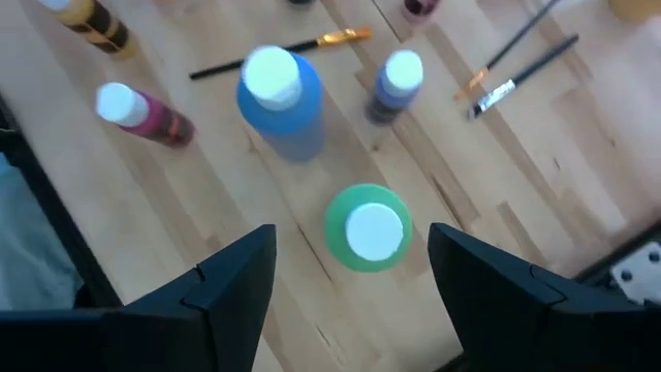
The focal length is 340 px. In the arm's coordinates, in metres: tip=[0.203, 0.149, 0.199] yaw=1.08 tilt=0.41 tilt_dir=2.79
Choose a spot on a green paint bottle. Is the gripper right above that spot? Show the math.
Green paint bottle: pixel (368, 225)
Going straight down, the gripper lands at: (357, 228)
Offset right in the image ≈ 0.005 m
Offset up in the image ≈ 0.001 m
Image right, in the arm's axes = (cos(yaw), sin(yaw)) = (cos(1.08), sin(1.08)) = (0.471, 0.882)
Image up, in the arm's axes = (-sin(yaw), cos(yaw)) = (-0.882, 0.471)
Move = offset right × image right + offset up × image up = 0.005 × (0.471, 0.882) + 0.001 × (-0.882, 0.471) = (0.001, 0.005) m
Goal = tip + move = (0.203, 0.149) + (0.001, 0.005) = (0.204, 0.154) m
Distance to move = √(0.001² + 0.005²) = 0.005 m
Lined up (within 0.02 m)? 0.005 < 0.02, so yes
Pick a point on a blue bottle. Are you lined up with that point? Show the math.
Blue bottle: pixel (279, 89)
Going straight down, the gripper lands at: (357, 228)
Offset right in the image ≈ -0.038 m
Offset up in the image ≈ 0.067 m
Image right, in the arm's axes = (cos(yaw), sin(yaw)) = (cos(1.08), sin(1.08)) = (0.471, 0.882)
Image up, in the arm's axes = (-sin(yaw), cos(yaw)) = (-0.882, 0.471)
Move = offset right × image right + offset up × image up = -0.038 × (0.471, 0.882) + 0.067 × (-0.882, 0.471) = (-0.077, -0.002) m
Goal = tip + move = (0.203, 0.149) + (-0.077, -0.002) = (0.126, 0.147) m
Distance to move = √((-0.077)² + (-0.002)²) = 0.077 m
Lined up (within 0.02 m)? 0.077 ≥ 0.02, so no
